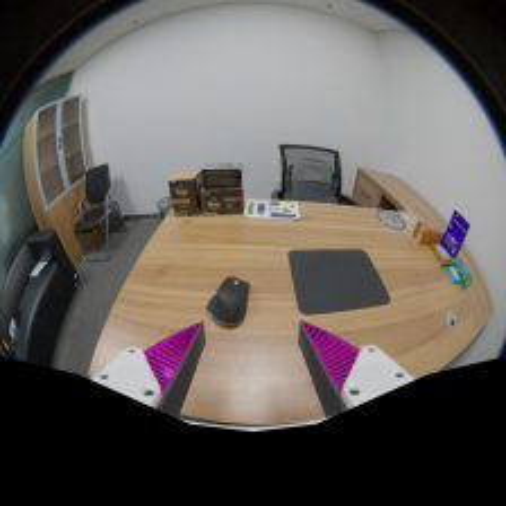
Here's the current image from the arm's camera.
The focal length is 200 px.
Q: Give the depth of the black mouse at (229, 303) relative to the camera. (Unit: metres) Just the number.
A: 0.364
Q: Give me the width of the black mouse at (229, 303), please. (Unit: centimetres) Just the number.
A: 6.1
